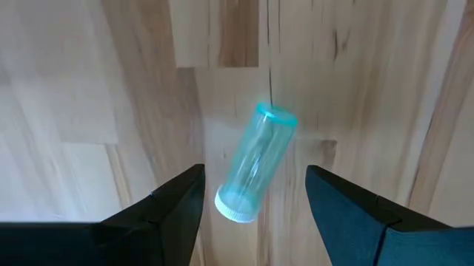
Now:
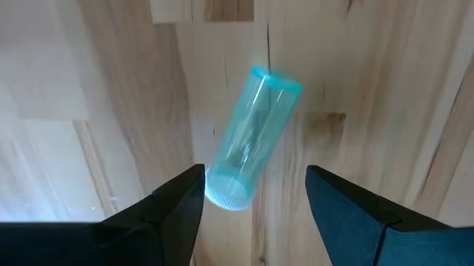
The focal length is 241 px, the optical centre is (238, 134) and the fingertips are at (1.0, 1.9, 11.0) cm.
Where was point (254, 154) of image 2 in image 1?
[258, 174]
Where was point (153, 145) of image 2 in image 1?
[172, 165]
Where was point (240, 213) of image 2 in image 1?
[247, 225]
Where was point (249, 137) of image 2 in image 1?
[254, 160]
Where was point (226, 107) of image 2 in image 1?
[235, 135]
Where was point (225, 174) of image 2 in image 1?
[234, 192]
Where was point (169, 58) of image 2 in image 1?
[188, 94]
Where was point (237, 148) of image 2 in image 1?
[244, 169]
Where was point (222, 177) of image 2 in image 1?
[232, 194]
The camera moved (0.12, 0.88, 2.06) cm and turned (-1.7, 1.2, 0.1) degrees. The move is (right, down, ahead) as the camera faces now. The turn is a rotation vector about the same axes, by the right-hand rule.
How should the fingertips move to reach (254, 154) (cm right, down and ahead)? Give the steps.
In image 1: (258, 174)
Lens distortion: small
With the camera's turn undone = (258, 174) rotated by (1.7, -1.2, -0.1) degrees = (253, 167)
Shift in y = 167 - 154 = 13 px
Pixels from centre = 167 - 134 = 33 px
Depth = (focal length * move down - pixels from centre * move ahead) / shift = (241 * 0.88 - 33 * 2.06) / 13 = (212.08 - 67.98) / 13 = 144.1 / 13 = 11.1 cm
Right of the camera = (x - centre x) * depth / focal length = (254 - 238) * 11.1 / 241 = 0.7 cm
Down from the camera = (y - centre y) * depth / focal length = (154 - 134) * 11.1 / 241 = 0.9 cm
Offset = (right, down, depth) - fingertips = (0.7, 0.9, 11.1) - (1.0, 1.9, 11.0) = (-0.3, -1.0, 0.1) cm
Between the fingers? yes
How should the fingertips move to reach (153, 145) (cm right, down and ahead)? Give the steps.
In image 1: (172, 165)
Lens distortion: small
With the camera's turn undone = (172, 165) rotated by (1.7, -1.2, -0.1) degrees = (167, 158)
Shift in x = 167 - 153 = 14 px
Pixels from centre = 167 - 238 = -71 px
Depth = (focal length * move right - pixels from centre * move ahead) / shift = (241 * 0.12 - (-71) * 2.06) / 14 = (28.92 - (-146.26)) / 14 = 175.18 / 14 = 12.5 cm
Right of the camera = (x - centre x) * depth / focal length = (153 - 238) * 12.5 / 241 = -4.4 cm
Down from the camera = (y - centre y) * depth / focal length = (145 - 134) * 12.5 / 241 = 0.6 cm
Offset = (right, down, depth) - fingertips = (-4.4, 0.6, 12.5) - (1.0, 1.9, 11.0) = (-5.4, -1.3, 1.5) cm
Between the fingers? no
